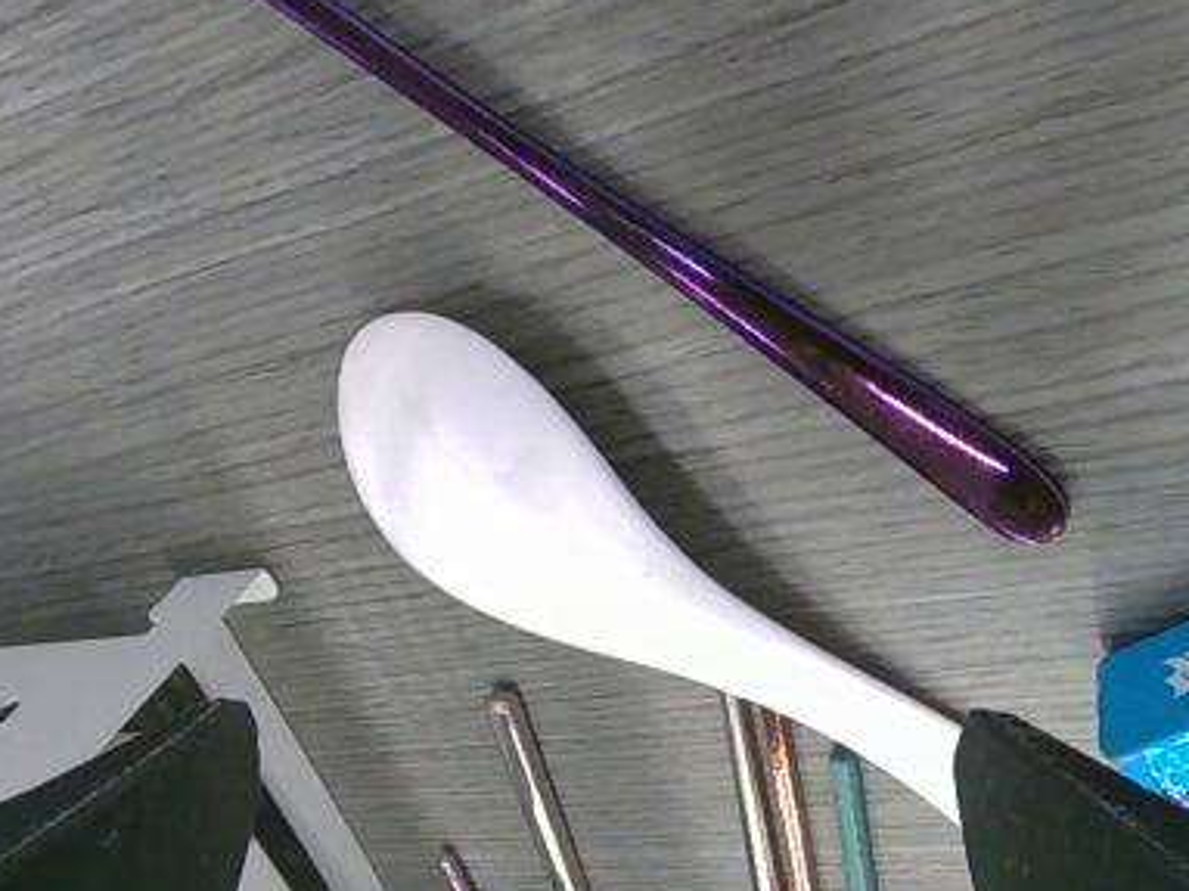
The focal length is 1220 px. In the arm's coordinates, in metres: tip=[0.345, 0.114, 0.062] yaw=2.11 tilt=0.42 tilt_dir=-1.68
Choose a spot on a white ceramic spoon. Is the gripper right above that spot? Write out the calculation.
White ceramic spoon: at (482, 485)
Where the gripper would land: (681, 578)
Gap right in the image ≈ -0.028 m
Gap up in the image ≈ 0.012 m
Image right, in the arm's axes = (cos(yaw), sin(yaw)) = (cos(2.11), sin(2.11)) = (-0.513, 0.858)
Image up, in the arm's axes = (-sin(yaw), cos(yaw)) = (-0.858, -0.513)
Move = gap right × image right + gap up × image up = -0.028 × (-0.513, 0.858) + 0.012 × (-0.858, -0.513) = (0.004, -0.030) m
New position = tip + move = (0.345, 0.114) + (0.004, -0.030) = (0.349, 0.084) m
Distance to move = √(0.004² + (-0.030)²) = 0.030 m
Lined up (within 0.02 m)? 0.030 ≥ 0.02, so no
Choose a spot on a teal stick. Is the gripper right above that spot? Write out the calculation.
Teal stick: at (849, 780)
Where the gripper would land: (681, 578)
Gap right in the image ≈ 0.028 m
Gap up in the image ≈ -0.043 m
Image right, in the arm's axes = (cos(yaw), sin(yaw)) = (cos(2.11), sin(2.11)) = (-0.513, 0.858)
Image up, in the arm's axes = (-sin(yaw), cos(yaw)) = (-0.858, -0.513)
Move = gap right × image right + gap up × image up = 0.028 × (-0.513, 0.858) + (-0.043) × (-0.858, -0.513) = (0.023, 0.046) m
New position = tip + move = (0.345, 0.114) + (0.023, 0.046) = (0.368, 0.160) m
Distance to move = √(0.023² + 0.046²) = 0.051 m
Lined up (within 0.02 m)? 0.051 ≥ 0.02, so no
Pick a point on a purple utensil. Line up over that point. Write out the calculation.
Purple utensil: at (911, 417)
Where the gripper would land: (681, 578)
Gap right in the image ≈ 0.028 m
Gap up in the image ≈ 0.026 m
Image right, in the arm's axes = (cos(yaw), sin(yaw)) = (cos(2.11), sin(2.11)) = (-0.513, 0.858)
Image up, in the arm's axes = (-sin(yaw), cos(yaw)) = (-0.858, -0.513)
Move = gap right × image right + gap up × image up = 0.028 × (-0.513, 0.858) + 0.026 × (-0.858, -0.513) = (-0.037, 0.011) m
New position = tip + move = (0.345, 0.114) + (-0.037, 0.011) = (0.308, 0.125) m
Distance to move = √((-0.037)² + 0.011²) = 0.039 m
Lined up before moving (within 0.02 m)? 0.039 ≥ 0.02, so no
